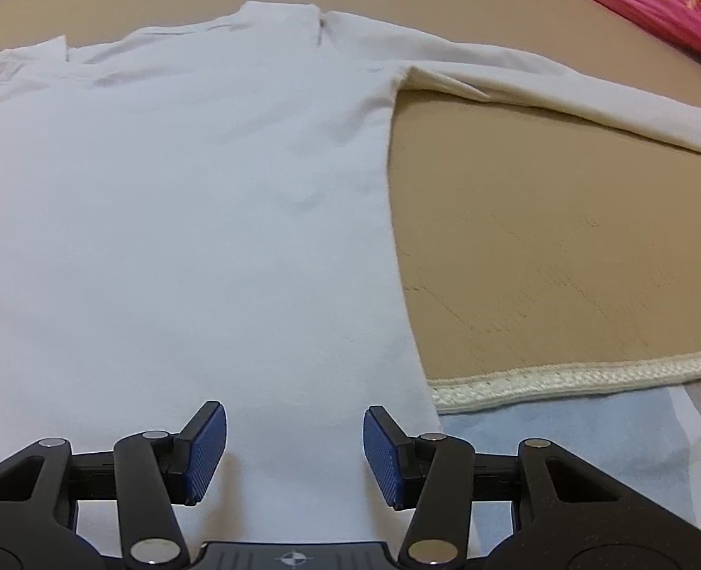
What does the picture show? A black gripper with blue fingertip pads is above a white long-sleeved garment spread on a tan surface, with pale blue fabric at the lower right and a bit of bright pink fabric in the top right corner.
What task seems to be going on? Probably folding a white shirt
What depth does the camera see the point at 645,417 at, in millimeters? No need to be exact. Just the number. 206
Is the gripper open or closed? Open
